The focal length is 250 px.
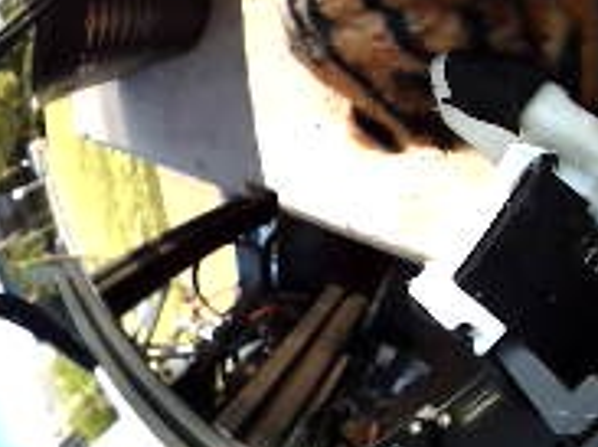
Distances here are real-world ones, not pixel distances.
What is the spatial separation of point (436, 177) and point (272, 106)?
0.13 meters

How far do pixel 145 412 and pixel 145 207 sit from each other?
1968 millimetres

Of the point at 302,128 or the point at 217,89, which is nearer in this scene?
the point at 302,128

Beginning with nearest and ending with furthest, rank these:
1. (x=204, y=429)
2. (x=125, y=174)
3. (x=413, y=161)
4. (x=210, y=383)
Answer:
(x=413, y=161)
(x=204, y=429)
(x=210, y=383)
(x=125, y=174)

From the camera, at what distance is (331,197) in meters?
0.19

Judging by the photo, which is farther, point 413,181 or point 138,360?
point 138,360

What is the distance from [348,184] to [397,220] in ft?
0.14

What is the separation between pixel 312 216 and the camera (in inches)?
8.56

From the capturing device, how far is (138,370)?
0.21 meters

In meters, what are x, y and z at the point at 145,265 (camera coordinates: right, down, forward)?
(-0.191, 0.048, 0.283)

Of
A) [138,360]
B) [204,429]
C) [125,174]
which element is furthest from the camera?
[125,174]

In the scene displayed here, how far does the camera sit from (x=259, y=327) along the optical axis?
362mm

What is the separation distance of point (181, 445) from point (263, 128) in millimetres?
276

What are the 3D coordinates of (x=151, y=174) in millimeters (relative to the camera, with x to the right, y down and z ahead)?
(-983, -336, 1553)

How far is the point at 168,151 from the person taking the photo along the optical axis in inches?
12.03

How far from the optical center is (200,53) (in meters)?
0.21

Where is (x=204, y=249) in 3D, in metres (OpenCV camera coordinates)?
(-0.137, 0.036, 0.352)

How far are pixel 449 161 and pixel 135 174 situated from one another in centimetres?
209.6

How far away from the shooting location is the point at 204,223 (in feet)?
1.19

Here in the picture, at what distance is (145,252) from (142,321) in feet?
0.36

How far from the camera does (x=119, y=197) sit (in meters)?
2.18

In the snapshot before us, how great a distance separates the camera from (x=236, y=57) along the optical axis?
0.19m

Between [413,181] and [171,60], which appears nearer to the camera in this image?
[413,181]
